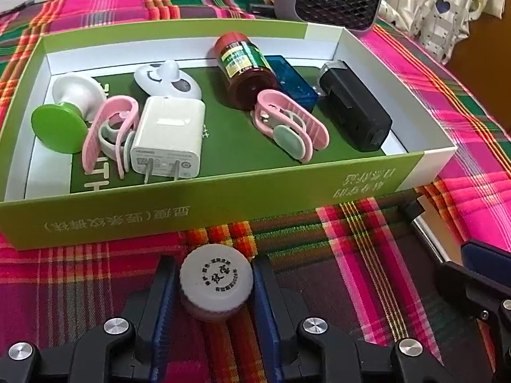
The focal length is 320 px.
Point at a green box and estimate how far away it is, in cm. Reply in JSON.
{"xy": [161, 212], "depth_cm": 12.2}
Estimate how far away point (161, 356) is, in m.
0.07
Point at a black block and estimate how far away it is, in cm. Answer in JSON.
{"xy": [355, 108], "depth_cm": 17.4}
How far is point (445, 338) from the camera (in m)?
0.11
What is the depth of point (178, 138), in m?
0.15
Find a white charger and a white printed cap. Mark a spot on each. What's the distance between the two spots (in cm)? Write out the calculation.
White charger: at (168, 137), depth ~ 14.6 cm
White printed cap: at (216, 280), depth ~ 10.9 cm
Difference in the image plane ~ 6.0 cm
Depth difference = 14.6 - 10.9 = 3.7 cm
Distance = sqrt(difference in the image plane**2 + depth difference**2) = sqrt(6.0**2 + 3.7**2) = 7.0 cm
